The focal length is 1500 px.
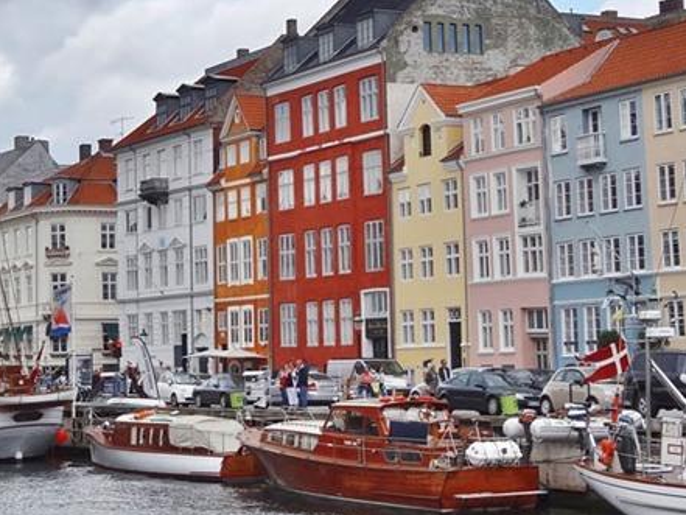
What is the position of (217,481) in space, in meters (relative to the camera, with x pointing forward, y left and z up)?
(46.30, 3.90, -6.94)

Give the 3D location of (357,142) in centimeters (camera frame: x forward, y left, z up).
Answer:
(7219, -65, 551)

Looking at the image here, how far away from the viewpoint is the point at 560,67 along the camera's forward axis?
64.0 metres

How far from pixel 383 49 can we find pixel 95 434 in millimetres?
26065

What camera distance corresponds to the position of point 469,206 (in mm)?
65407

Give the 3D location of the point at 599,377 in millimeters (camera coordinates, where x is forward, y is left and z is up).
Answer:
(33345, -5562, -2610)

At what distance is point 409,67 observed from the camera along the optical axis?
70847mm

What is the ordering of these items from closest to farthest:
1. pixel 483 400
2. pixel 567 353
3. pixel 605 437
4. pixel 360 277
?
1. pixel 605 437
2. pixel 483 400
3. pixel 567 353
4. pixel 360 277

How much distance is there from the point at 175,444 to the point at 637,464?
67.4 ft

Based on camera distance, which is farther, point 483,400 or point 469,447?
point 483,400

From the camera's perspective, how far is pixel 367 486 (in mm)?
38093

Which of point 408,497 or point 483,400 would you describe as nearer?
point 408,497

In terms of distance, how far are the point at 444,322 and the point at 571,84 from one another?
12.1m

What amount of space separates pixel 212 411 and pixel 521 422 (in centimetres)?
1866

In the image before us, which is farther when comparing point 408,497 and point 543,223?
point 543,223

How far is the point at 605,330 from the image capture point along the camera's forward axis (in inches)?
2234

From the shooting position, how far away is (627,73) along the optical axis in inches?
2303

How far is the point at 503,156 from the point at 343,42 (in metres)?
14.3

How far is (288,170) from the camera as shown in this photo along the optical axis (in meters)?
77.3

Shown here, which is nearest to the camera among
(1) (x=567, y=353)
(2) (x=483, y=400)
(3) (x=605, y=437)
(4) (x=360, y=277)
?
(3) (x=605, y=437)

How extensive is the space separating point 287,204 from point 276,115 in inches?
190

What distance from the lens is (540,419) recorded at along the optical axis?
3824 cm

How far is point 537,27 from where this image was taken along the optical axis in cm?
7534
